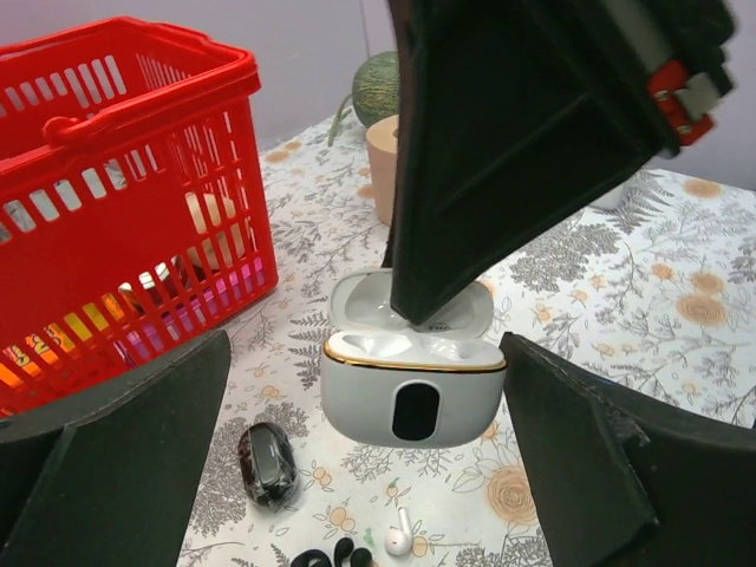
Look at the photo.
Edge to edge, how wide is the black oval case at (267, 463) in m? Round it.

0.04 metres

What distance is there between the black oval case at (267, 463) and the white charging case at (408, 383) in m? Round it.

0.25 metres

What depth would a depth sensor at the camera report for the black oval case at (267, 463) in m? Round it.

0.34 metres

